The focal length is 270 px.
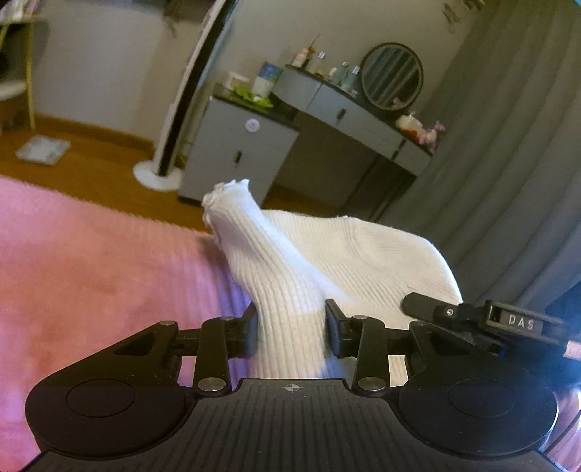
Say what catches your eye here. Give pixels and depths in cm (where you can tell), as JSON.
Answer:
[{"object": "pink ribbed plush bedspread", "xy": [90, 276], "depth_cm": 20.2}, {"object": "grey curtain", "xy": [526, 145]}, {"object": "grey dressing table", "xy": [348, 113], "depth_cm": 109.9}]

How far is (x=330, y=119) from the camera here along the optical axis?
1.105 m

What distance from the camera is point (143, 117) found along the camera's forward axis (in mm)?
1276

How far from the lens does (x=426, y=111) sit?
4.772 ft

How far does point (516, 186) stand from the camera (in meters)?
0.883

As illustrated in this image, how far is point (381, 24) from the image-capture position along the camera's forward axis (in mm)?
1110

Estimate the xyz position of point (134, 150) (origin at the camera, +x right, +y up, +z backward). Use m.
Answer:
(-0.905, 0.522, -1.340)

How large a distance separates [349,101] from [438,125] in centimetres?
64.8

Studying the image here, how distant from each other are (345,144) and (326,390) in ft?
5.622

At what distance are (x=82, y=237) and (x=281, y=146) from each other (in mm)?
1006

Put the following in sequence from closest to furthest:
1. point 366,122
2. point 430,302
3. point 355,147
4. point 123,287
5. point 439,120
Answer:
point 430,302 → point 123,287 → point 366,122 → point 439,120 → point 355,147

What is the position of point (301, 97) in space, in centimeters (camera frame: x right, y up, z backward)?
(4.4, 60.0, -104.1)

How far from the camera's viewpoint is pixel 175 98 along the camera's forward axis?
1029 millimetres

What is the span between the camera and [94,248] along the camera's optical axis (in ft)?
0.744

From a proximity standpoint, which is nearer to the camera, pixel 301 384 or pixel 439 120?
pixel 301 384

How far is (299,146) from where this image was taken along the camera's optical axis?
5.152 ft

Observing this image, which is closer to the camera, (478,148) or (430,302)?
(430,302)

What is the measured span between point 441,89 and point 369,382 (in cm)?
188.3
